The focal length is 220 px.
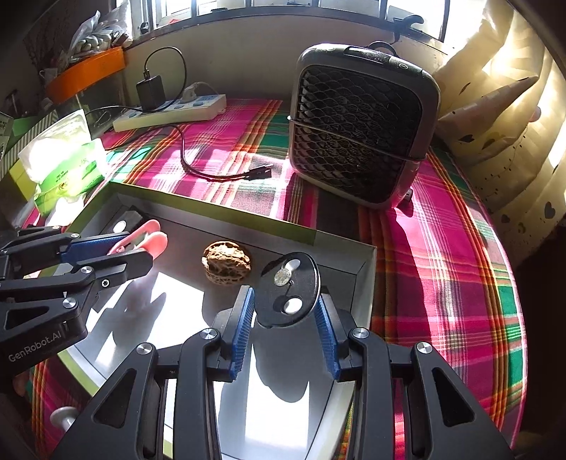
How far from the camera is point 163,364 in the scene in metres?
0.06

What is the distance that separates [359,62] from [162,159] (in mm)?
246

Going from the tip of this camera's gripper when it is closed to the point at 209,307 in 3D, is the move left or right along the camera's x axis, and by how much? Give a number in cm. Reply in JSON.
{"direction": "left", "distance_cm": 4.7}

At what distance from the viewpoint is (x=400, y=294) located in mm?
139

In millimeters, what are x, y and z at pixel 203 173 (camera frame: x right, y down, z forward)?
(-81, -67, 210)

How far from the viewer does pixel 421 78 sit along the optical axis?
0.09 metres

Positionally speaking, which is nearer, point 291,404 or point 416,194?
point 291,404

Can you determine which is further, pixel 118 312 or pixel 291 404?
pixel 118 312

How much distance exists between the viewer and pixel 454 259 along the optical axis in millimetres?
157

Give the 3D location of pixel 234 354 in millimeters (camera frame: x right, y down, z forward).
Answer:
(-17, 44, 72)

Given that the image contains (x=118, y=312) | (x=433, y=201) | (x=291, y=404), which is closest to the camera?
(x=291, y=404)

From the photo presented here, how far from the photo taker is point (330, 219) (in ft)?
0.58

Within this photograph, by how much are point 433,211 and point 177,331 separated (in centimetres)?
26.1

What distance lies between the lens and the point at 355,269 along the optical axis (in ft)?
0.46

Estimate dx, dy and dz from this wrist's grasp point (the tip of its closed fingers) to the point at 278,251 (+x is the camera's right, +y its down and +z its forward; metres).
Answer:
(-0.002, -0.027, 0.023)

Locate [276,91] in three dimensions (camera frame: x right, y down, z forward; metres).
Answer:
(-0.011, -0.324, 0.405)

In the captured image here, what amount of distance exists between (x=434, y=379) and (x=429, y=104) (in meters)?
0.15

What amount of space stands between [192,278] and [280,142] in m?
0.20

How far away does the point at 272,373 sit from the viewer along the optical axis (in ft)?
0.35

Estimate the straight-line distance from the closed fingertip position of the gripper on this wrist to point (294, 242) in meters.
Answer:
0.04

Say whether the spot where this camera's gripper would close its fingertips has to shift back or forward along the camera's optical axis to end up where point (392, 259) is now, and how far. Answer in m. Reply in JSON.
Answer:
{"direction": "forward", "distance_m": 0.027}

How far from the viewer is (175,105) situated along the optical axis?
31.1 centimetres

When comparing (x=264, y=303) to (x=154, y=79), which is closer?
(x=264, y=303)

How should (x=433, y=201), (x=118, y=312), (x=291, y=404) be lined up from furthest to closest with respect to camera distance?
(x=433, y=201), (x=118, y=312), (x=291, y=404)

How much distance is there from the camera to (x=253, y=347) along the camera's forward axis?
117 mm

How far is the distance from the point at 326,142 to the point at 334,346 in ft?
0.47

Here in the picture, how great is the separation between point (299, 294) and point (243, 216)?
0.203 ft
